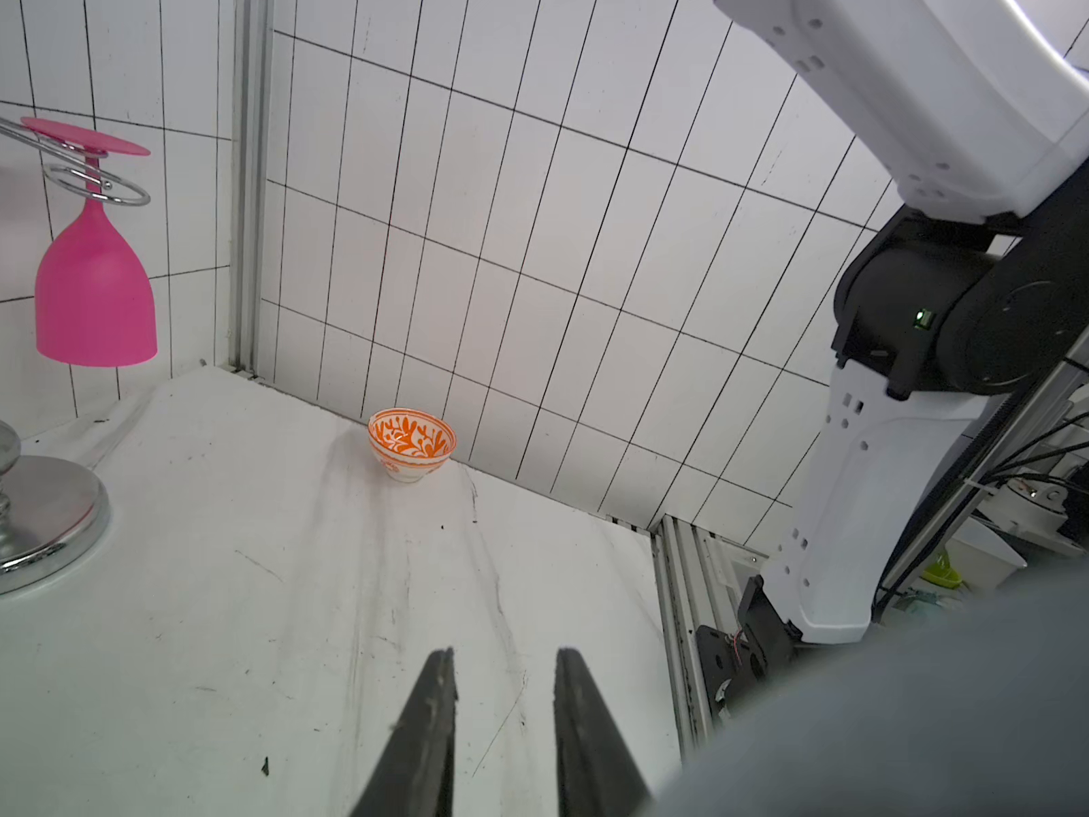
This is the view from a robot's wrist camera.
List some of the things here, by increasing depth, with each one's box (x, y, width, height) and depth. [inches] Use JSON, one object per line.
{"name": "pink plastic wine glass", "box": [21, 117, 136, 250], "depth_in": 14.7}
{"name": "orange patterned bowl", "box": [368, 408, 89, 75], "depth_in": 24.6}

